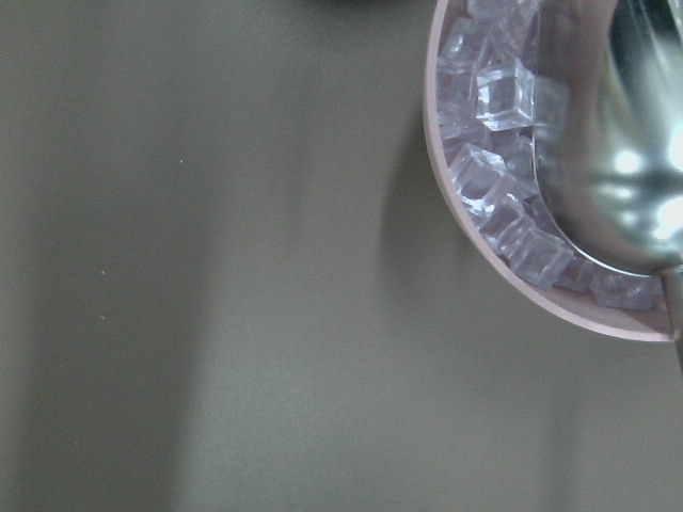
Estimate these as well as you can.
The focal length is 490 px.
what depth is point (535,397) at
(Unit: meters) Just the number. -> 0.304
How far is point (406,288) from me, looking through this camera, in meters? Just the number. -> 0.291
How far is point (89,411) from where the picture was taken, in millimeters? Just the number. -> 283
